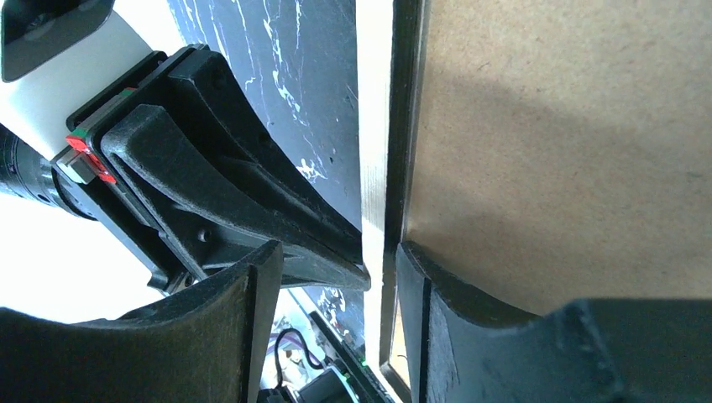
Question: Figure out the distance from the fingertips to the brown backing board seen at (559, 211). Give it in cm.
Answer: 8.8

